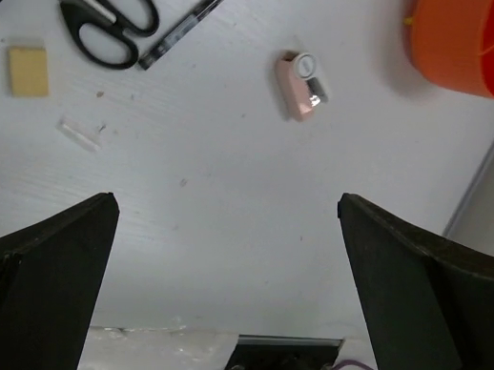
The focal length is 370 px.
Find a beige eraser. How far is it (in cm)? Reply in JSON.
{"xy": [28, 71], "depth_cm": 24.8}
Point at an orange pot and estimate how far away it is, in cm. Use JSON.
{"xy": [478, 35], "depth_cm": 33.3}
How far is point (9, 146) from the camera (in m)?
0.27
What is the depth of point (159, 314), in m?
0.38
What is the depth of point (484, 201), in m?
0.64
